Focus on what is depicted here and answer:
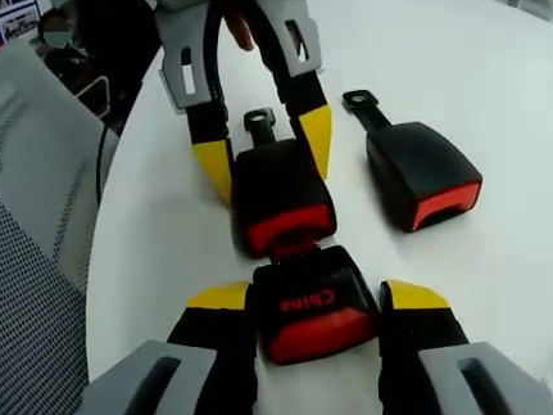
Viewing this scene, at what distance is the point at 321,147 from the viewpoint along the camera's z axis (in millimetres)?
171

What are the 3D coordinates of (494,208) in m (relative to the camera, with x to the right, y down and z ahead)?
(0.139, 0.006, 0.134)

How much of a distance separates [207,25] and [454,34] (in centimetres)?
44.9

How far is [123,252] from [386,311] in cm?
18.0

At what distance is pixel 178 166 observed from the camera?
23.0cm

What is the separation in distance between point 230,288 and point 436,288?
10.2 cm

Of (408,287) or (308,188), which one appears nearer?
(408,287)

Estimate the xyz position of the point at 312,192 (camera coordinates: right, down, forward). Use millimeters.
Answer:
(19, -8, 139)

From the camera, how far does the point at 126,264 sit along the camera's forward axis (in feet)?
0.573

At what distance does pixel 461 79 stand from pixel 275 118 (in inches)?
8.71

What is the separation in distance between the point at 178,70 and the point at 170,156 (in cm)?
11.6

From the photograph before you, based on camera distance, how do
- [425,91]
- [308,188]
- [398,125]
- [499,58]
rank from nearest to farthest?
[308,188] < [398,125] < [425,91] < [499,58]

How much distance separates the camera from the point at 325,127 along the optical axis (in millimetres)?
166

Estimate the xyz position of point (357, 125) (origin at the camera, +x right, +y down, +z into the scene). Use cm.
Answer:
(6.7, -6.8, 21.3)

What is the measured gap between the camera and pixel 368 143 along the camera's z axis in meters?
0.172

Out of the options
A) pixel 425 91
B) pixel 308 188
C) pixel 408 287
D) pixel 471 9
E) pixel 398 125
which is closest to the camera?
pixel 408 287

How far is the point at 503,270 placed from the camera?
0.110 metres

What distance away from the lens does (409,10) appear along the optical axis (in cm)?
44.9

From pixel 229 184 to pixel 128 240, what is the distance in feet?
0.317

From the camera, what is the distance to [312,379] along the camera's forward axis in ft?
0.358

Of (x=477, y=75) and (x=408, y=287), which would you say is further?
(x=477, y=75)

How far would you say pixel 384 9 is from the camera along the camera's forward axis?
47.0cm
